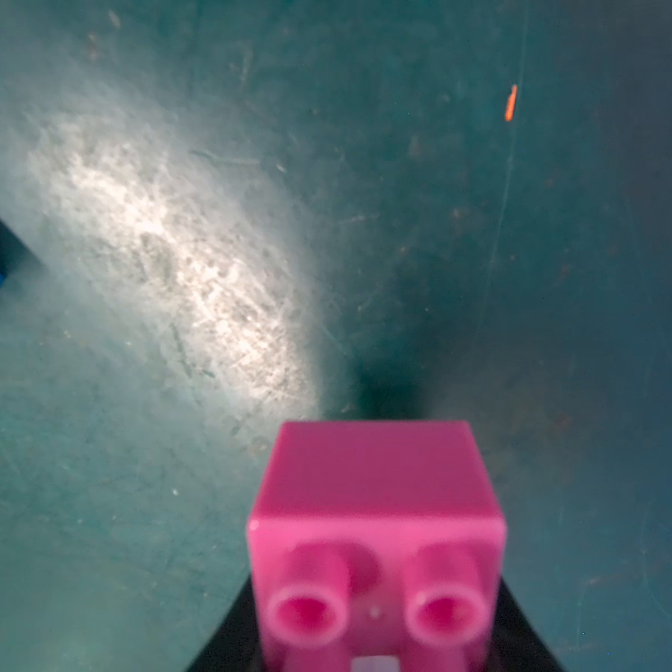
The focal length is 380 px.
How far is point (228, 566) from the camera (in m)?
0.130
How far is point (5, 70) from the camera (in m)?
0.079
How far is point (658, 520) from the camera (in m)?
0.123
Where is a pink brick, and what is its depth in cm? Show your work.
Pixel: (378, 528)
Edges: (249, 546), (503, 546)
Apparent size = 503 - 249 = 254 px
Physical size ≈ 4.2 cm
Distance from the camera = focal length × physical size / apparent size = 380 × 4.2 / 254 = 6.3 cm
